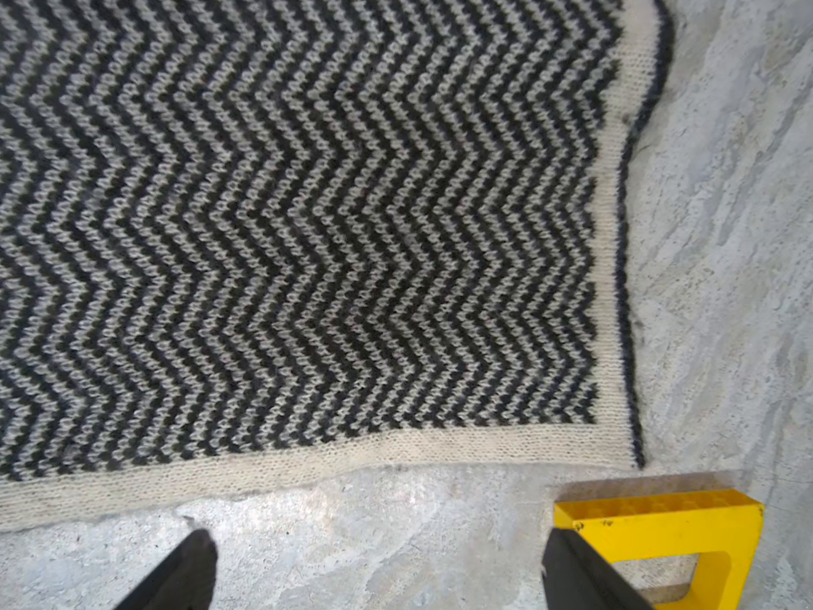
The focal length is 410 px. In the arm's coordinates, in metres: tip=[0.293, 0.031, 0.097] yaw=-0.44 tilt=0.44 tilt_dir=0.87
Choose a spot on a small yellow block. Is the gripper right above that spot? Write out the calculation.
Small yellow block: pixel (699, 523)
Spot straight below the gripper: (361, 421)
Offset right in the picture ≈ 0.156 m
Offset up in the picture ≈ -0.046 m
Picture right, in the arm's axes = (cos(yaw), sin(yaw)) = (cos(-0.44), sin(-0.44)) = (0.905, -0.426)
Picture up, in the arm's axes = (-sin(yaw), cos(yaw)) = (0.426, 0.905)
Move = offset right · picture right + offset up · picture up = 0.156 · (0.905, -0.426) + (-0.046) · (0.426, 0.905) = (0.122, -0.108) m
Target = tip + move = (0.293, 0.031) + (0.122, -0.108) = (0.415, -0.077) m
Length of the move = √(0.122² + (-0.108)²) = 0.163 m
Lined up (within 0.02 m)? 0.163 ≥ 0.02, so no
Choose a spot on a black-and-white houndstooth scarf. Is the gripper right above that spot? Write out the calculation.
Black-and-white houndstooth scarf: pixel (219, 223)
Spot straight below the gripper: (361, 421)
Offset right in the picture ≈ -0.059 m
Offset up in the picture ≈ 0.077 m
Picture right, in the arm's axes = (cos(yaw), sin(yaw)) = (cos(-0.44), sin(-0.44)) = (0.905, -0.426)
Picture up, in the arm's axes = (-sin(yaw), cos(yaw)) = (0.426, 0.905)
Move = offset right · picture right + offset up · picture up = -0.059 · (0.905, -0.426) + 0.077 · (0.426, 0.905) = (-0.021, 0.095) m
Target = tip + move = (0.293, 0.031) + (-0.021, 0.095) = (0.272, 0.126) m
Length of the move = √((-0.021)² + 0.095²) = 0.097 m
Lined up (within 0.02 m)? 0.097 ≥ 0.02, so no
